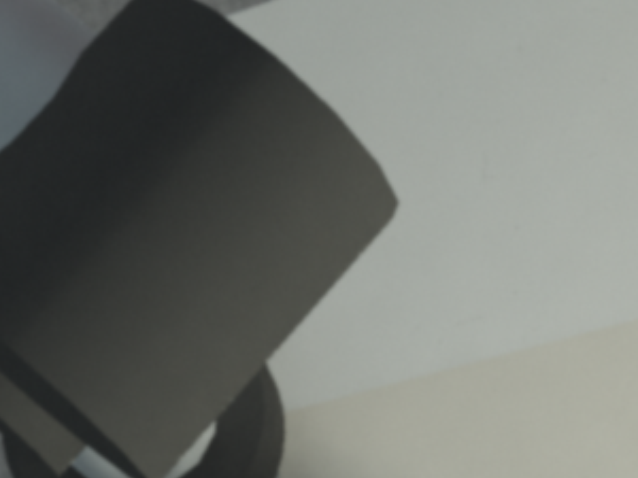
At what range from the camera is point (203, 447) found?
3.151ft

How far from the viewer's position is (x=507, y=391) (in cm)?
99.4

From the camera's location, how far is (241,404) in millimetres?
969

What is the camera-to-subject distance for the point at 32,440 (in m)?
0.802

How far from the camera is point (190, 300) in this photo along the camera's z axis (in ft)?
1.846

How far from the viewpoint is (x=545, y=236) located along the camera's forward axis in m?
1.016
